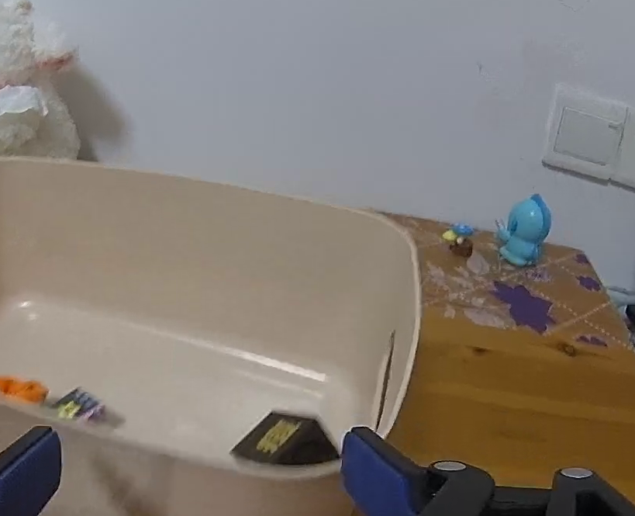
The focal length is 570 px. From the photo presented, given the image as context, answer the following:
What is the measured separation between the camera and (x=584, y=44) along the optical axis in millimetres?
545

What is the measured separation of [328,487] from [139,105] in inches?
21.64

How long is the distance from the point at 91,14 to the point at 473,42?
16.17 inches

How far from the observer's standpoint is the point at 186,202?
1.167 feet

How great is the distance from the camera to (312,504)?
0.171 meters

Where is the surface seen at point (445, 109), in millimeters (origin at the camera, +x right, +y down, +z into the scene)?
(140, -158, 596)

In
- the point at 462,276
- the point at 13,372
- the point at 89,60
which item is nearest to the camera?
the point at 13,372

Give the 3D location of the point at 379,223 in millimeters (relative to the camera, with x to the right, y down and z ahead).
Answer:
(35, -19, 325)

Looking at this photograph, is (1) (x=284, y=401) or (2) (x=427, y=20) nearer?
(1) (x=284, y=401)

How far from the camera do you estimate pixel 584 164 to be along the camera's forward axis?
23.67 inches

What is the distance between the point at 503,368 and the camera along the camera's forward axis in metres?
0.423

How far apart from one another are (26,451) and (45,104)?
20.49 inches

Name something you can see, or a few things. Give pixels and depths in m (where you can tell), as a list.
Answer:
- small printed packet (82, 405)
- white plush lamb (5, 85): 0.504 m
- blue figurine (528, 229): 0.558 m

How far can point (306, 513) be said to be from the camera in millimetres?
174

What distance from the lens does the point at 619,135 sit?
1.901 feet

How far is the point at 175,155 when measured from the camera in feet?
2.116

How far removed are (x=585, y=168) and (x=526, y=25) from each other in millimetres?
170

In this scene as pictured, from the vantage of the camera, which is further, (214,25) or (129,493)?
(214,25)
